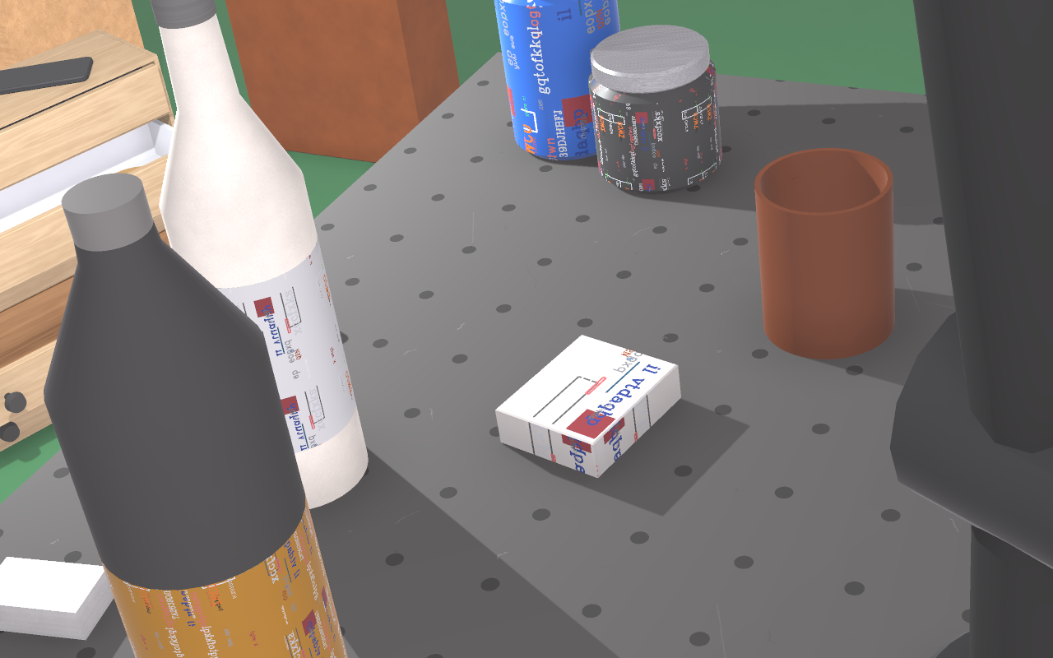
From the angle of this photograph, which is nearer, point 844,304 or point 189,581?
point 189,581

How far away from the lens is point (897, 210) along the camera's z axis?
1142 mm

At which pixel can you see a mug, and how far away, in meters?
[826,252], 0.971 meters

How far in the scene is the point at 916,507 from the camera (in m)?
0.892

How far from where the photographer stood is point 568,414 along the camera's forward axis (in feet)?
3.142

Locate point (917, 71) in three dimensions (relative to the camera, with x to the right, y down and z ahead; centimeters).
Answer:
(66.2, -43.7, 288.7)

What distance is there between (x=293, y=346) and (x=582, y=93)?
40.5 cm

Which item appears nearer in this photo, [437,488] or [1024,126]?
[1024,126]

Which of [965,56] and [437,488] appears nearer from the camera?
[965,56]

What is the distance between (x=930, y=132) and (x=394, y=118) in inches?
65.12

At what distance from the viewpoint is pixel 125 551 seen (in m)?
0.671

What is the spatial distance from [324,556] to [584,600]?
150 millimetres

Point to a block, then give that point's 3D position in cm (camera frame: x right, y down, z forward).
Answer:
[52,597], at (-24.8, 14.1, 89.3)

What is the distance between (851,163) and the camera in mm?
1017

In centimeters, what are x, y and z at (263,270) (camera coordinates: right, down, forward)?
(-13.5, -3.0, 87.3)

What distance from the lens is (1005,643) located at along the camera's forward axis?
0.673 meters

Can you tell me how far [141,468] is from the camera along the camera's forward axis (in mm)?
642

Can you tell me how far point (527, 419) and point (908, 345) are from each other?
0.236 m

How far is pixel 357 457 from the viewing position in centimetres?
96.8
